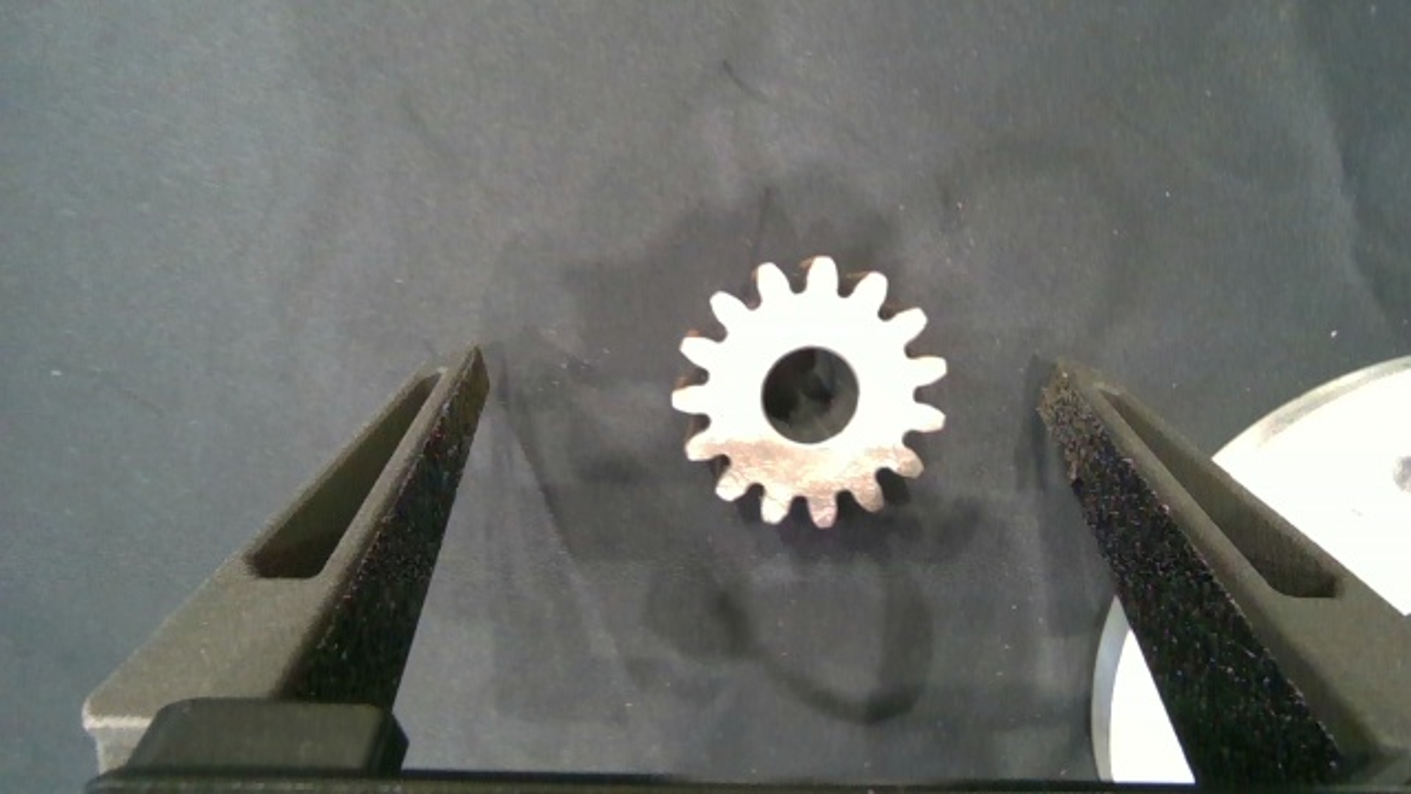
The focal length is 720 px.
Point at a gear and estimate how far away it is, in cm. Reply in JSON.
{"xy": [801, 320], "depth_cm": 11.1}
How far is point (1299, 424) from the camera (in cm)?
13.0
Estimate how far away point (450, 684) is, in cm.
14.7
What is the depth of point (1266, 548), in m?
0.08
